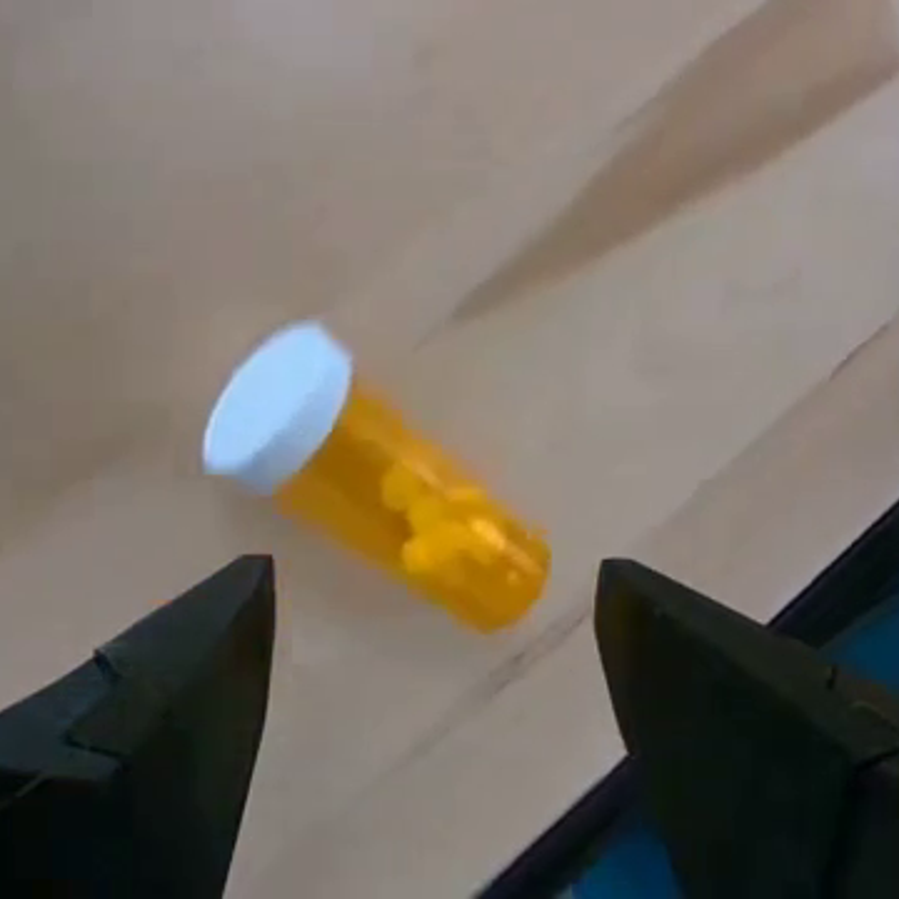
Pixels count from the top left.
Move the end effector until it points at the orange medicine bottle at [398, 510] — how far in each direction, sideways and vertical? Tell me briefly.
Answer:
0.007 m left and 0.001 m up in the tool frame.
How much reach is still needed along the approach axis to get level with the orange medicine bottle at [398, 510]? Tell me briefly.
Answer:
0.026 m more.
